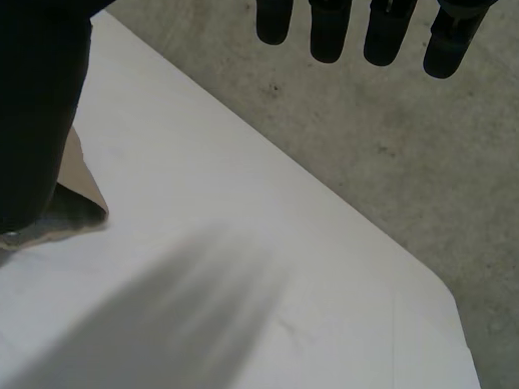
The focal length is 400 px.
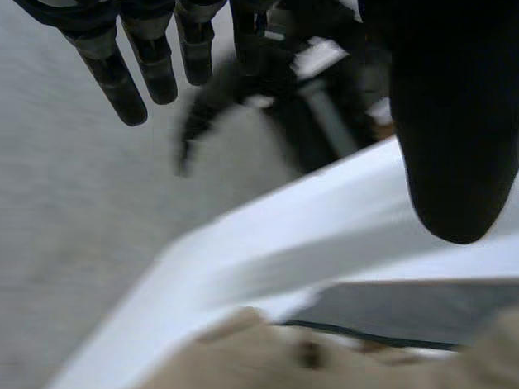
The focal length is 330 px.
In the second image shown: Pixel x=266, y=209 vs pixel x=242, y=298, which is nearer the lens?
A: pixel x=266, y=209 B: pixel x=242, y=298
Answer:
B
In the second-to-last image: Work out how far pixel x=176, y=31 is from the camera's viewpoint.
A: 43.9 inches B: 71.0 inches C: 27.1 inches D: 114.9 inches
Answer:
C
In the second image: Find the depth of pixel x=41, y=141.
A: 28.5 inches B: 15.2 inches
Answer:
A
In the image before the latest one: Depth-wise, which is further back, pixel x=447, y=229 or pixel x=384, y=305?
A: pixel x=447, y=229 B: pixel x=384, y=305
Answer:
A
